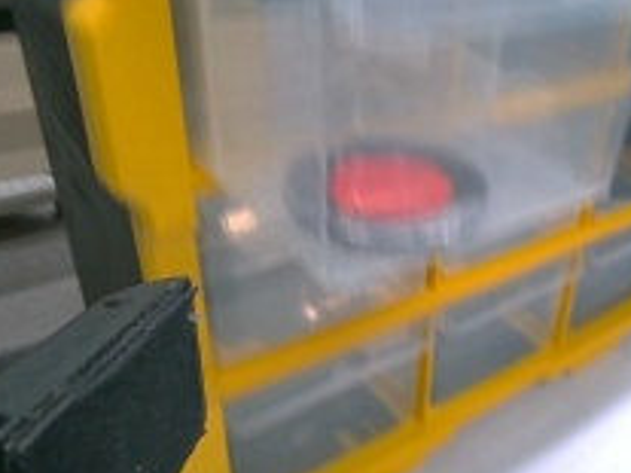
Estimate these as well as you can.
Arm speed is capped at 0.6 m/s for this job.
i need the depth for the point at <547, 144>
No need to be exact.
198 mm
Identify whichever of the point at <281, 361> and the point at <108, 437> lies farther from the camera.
the point at <281, 361>
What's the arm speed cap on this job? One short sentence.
The arm speed cap is 0.6 m/s.
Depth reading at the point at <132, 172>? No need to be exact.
215 mm
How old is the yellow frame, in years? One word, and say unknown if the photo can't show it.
Unknown
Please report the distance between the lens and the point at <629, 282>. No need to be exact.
468 mm
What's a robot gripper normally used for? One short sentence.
It's used to grasp and move objects.
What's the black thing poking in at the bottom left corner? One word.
Gripper
